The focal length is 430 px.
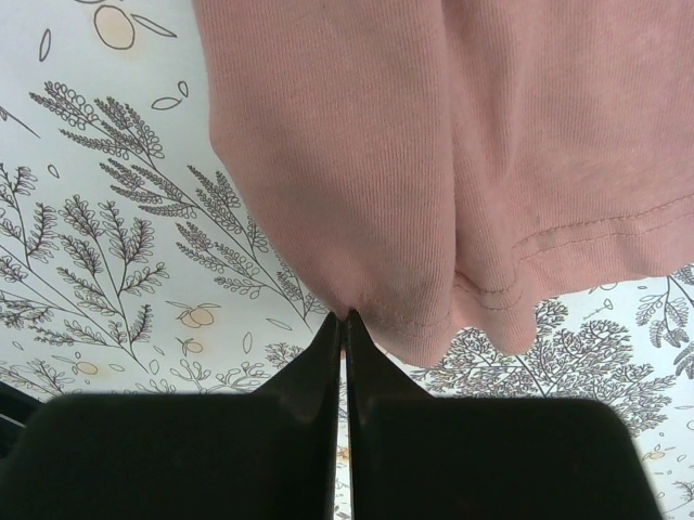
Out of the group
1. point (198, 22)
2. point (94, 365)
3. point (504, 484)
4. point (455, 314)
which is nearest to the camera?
point (504, 484)

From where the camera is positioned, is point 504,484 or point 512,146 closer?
point 504,484

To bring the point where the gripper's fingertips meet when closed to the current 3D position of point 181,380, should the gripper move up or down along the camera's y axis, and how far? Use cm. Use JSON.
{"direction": "down", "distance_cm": 3.3}

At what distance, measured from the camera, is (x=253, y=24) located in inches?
3.54

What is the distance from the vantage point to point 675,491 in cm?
25.6

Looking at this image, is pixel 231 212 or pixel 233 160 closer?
pixel 233 160

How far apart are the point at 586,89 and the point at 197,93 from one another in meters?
0.095

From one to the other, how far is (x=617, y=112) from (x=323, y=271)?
88 mm

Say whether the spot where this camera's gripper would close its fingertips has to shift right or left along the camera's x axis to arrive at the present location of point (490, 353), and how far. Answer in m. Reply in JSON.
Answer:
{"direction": "right", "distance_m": 0.060}

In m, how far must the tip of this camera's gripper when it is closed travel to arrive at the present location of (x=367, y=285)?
0.022

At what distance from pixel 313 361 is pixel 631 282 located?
0.117m

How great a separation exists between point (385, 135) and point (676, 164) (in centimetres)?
8.0

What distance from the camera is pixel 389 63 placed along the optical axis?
3.58 inches

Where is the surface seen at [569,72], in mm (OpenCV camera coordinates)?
(52, -45, 99)

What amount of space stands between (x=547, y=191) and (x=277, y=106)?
7.7 centimetres

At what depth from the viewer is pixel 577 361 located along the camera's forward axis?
0.175 metres

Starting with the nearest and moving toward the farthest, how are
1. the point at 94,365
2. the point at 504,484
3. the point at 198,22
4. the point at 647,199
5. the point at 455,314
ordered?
the point at 504,484, the point at 198,22, the point at 647,199, the point at 455,314, the point at 94,365

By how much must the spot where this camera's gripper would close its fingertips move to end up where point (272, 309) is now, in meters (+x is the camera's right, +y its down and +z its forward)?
(-0.026, -0.003, 0.009)

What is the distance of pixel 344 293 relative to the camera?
13.5cm

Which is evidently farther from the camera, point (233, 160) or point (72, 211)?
point (72, 211)

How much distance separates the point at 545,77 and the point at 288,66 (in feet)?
0.197

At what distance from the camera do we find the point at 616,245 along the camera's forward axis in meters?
0.129

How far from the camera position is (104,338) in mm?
173

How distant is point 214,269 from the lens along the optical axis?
14.6cm

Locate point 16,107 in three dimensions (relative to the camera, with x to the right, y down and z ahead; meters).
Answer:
(-0.086, -0.041, 0.110)

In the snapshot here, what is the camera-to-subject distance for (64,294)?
6.13 inches

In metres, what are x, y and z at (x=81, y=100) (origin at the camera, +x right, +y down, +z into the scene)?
(-0.068, -0.042, 0.108)
